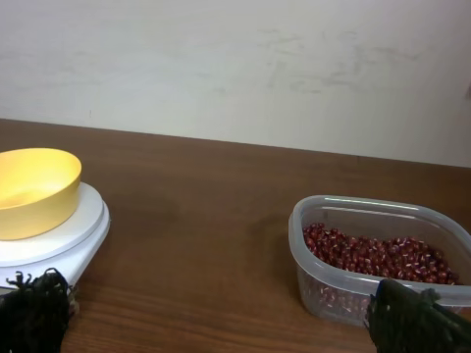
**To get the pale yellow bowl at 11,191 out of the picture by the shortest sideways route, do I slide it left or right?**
left

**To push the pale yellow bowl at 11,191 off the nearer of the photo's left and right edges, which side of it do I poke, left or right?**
right

